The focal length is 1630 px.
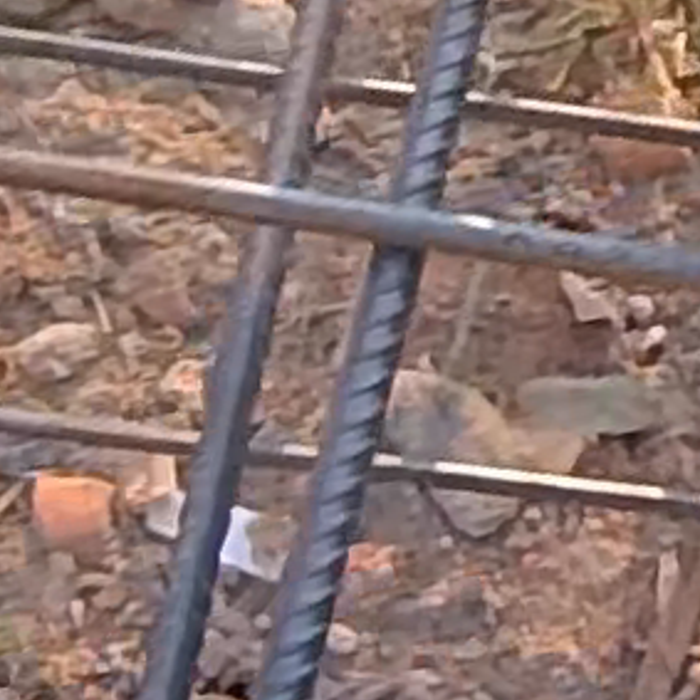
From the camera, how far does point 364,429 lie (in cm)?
28.3

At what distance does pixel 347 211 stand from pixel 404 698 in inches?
6.82

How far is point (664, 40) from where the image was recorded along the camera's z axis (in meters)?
0.510

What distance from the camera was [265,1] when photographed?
0.515 metres

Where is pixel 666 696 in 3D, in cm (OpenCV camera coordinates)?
(8.2, 9.0, 42.5)

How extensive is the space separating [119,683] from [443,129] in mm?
179

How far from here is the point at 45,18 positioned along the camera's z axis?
50.6cm

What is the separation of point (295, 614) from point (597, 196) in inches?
10.17

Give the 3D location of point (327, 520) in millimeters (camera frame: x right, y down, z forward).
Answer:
(-4, 29, 276)

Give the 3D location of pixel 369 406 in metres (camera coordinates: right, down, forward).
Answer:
(0.003, 0.010, 0.285)

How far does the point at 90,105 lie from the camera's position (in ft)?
1.629

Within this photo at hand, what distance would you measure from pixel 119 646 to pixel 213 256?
0.119m

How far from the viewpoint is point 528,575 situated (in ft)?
1.448

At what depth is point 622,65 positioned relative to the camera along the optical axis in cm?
50.8

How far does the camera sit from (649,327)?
1.571 ft

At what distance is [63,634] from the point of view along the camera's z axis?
41.7 centimetres
